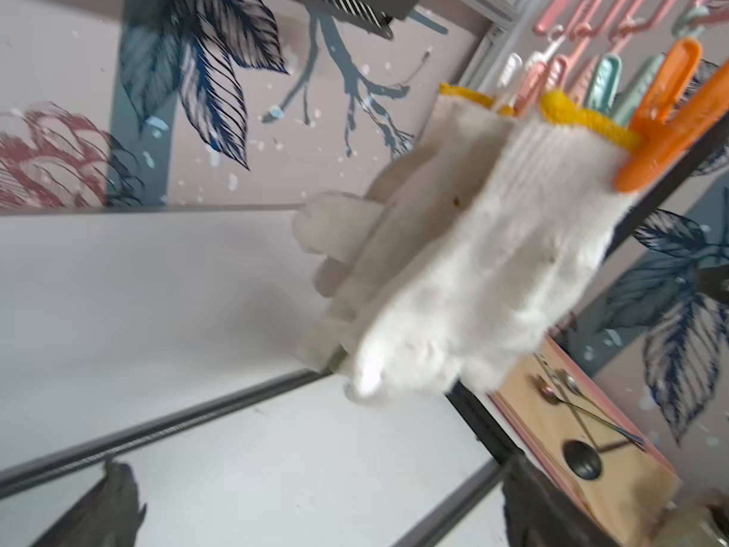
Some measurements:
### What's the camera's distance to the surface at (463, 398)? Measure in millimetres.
The surface at (463, 398) sits about 568 mm away.

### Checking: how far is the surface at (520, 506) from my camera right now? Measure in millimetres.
96 mm from the camera.

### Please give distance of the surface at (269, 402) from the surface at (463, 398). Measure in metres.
0.271 m or so.

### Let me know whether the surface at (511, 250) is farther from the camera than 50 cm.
no

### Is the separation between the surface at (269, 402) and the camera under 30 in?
yes

